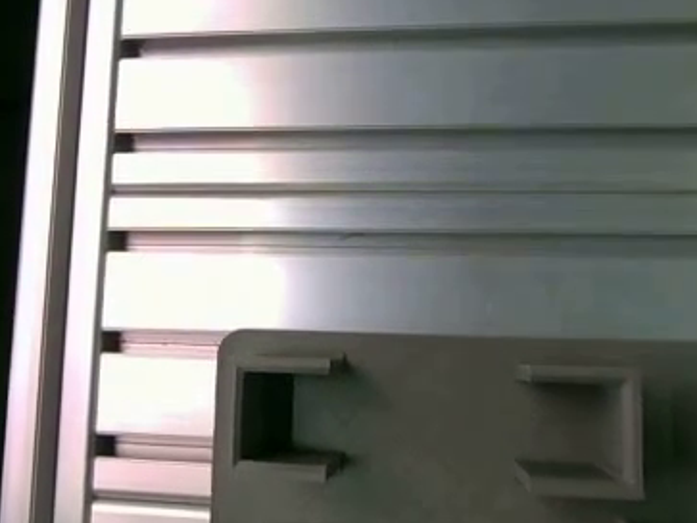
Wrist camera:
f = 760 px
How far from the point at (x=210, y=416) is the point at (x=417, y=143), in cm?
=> ~12.9 cm
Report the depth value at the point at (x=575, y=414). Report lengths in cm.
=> ~26.5 cm
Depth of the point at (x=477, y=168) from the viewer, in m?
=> ~0.285 m
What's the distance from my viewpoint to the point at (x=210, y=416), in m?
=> ~0.284 m
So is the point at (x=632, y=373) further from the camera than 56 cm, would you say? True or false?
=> false
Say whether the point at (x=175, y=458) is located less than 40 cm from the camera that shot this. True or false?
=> true
